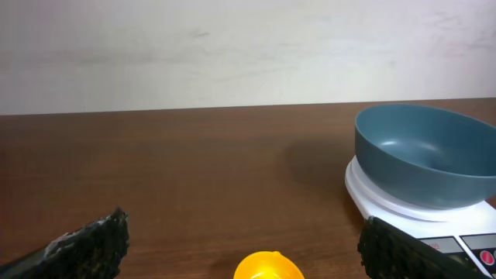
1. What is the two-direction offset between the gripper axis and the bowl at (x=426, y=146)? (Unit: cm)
The in-plane displacement from the gripper axis to the bowl at (x=426, y=146) amounts to 25.6 cm right and 9.4 cm down.
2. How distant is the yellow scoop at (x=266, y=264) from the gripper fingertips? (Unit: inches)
I'd put it at 6.3 in.
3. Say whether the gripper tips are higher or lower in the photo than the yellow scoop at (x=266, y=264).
The gripper tips are higher in the photo.
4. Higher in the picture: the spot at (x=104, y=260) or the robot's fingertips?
In the picture, the robot's fingertips appear higher than the spot at (x=104, y=260).
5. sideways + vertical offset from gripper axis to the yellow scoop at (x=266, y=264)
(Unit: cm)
It's 1.7 cm right and 13.4 cm down.
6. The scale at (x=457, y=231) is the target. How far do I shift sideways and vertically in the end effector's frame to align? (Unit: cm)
Move the gripper 22.8 cm right and 13.6 cm down.
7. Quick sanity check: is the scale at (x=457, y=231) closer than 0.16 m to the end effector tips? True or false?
false
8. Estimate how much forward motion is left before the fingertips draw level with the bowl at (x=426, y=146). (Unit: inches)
Roughly 9.7 in.
